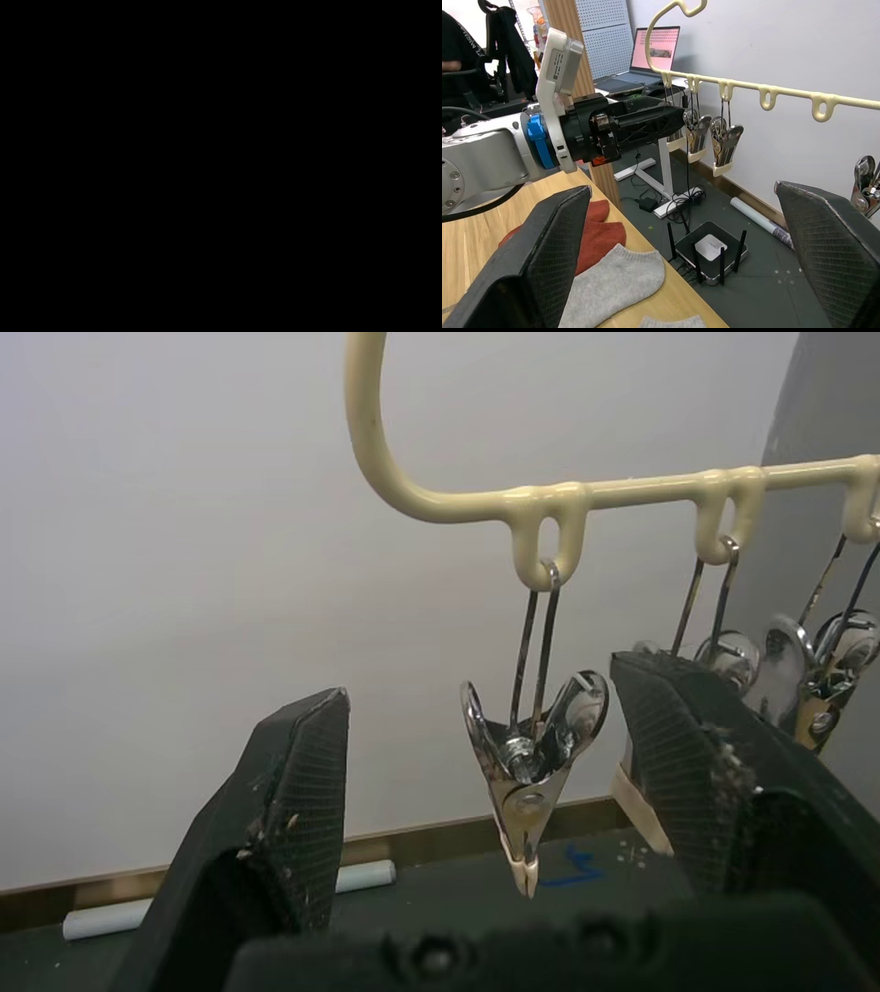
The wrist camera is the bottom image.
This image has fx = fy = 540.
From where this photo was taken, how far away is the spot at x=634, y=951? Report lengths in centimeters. 5.2 centimeters
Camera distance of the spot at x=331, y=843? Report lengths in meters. 0.087 meters
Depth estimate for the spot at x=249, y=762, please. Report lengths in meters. 0.076 meters
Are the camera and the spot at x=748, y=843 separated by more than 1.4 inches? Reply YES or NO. YES
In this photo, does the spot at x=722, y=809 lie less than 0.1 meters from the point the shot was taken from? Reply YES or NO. YES
